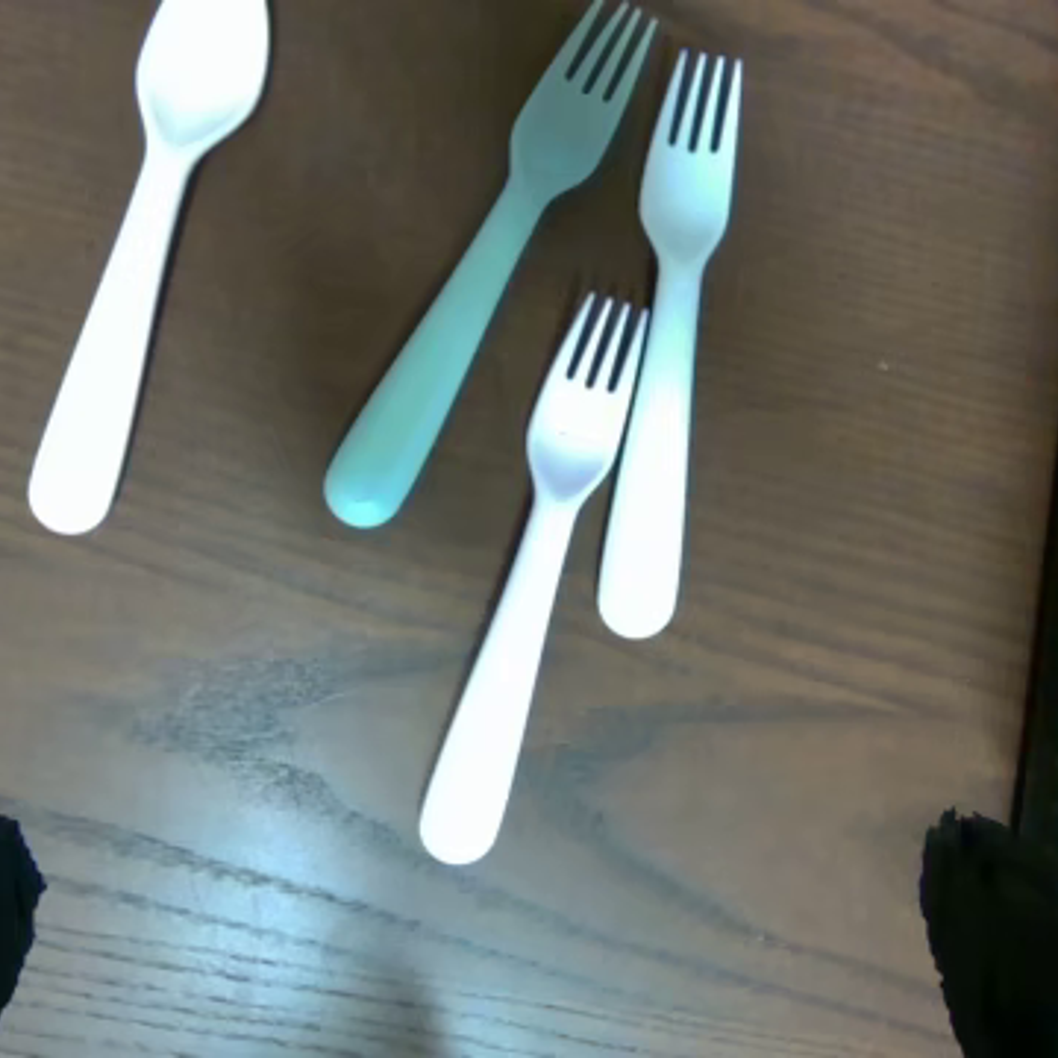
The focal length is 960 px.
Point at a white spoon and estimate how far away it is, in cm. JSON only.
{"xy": [198, 45], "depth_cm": 25.7}
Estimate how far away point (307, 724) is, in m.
0.266
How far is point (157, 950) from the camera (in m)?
0.264
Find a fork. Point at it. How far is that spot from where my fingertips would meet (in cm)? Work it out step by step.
Where the fingertips would meet: pixel (458, 869), depth ≈ 9.5 cm
Fork: pixel (574, 430), depth ≈ 26.6 cm
Forward = object depth − fingertip depth = 26.6 − 9.5 = 17.1 cm
Right of the fingertips ≈ 3.0 cm
Down from the fingertips ≈ -6.2 cm
Straight-line distance = √(forward² + right² + down²) = √(17.1² + 3.0² + (-6.2)²) = 18.4 cm
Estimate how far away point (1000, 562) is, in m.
0.280
